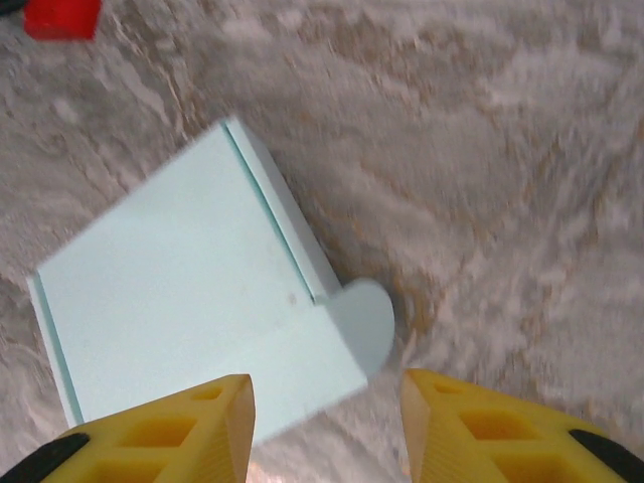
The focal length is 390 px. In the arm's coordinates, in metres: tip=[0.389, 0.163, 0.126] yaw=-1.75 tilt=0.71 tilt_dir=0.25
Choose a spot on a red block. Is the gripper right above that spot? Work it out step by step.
Red block: pixel (50, 19)
Where the gripper would land: (390, 357)
Gap right in the image ~ -0.236 m
Gap up in the image ~ 0.236 m
Image right, in the arm's axes = (cos(yaw), sin(yaw)) = (cos(-1.75), sin(-1.75)) = (-0.178, -0.984)
Image up, in the arm's axes = (-sin(yaw), cos(yaw)) = (0.984, -0.178)
Move = gap right * image right + gap up * image up = -0.236 * (-0.178, -0.984) + 0.236 * (0.984, -0.178) = (0.274, 0.190) m
New position = tip + move = (0.389, 0.163) + (0.274, 0.190) = (0.663, 0.353) m
Length of the move = sqrt(0.274**2 + 0.190**2) = 0.333 m
Lined up (within 0.02 m)? 0.333 >= 0.02, so no
